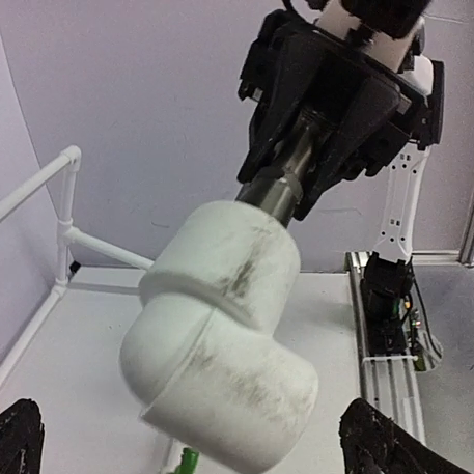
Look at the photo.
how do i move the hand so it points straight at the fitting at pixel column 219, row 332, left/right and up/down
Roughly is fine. Translate 5mm right and 39mm up.
